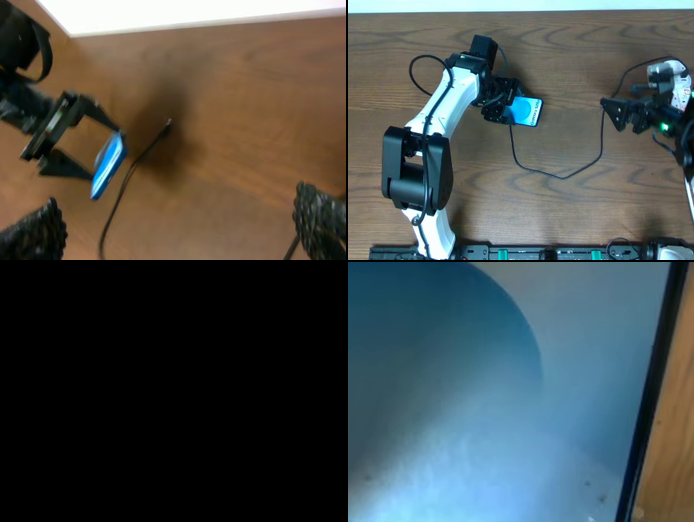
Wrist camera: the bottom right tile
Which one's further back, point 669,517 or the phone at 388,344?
point 669,517

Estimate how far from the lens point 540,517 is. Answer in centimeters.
8.4 cm

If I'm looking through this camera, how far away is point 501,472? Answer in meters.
0.079 m

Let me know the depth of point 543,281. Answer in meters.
0.068 m

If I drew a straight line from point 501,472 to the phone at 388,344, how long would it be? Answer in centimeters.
2.5 cm

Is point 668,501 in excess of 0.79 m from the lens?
no

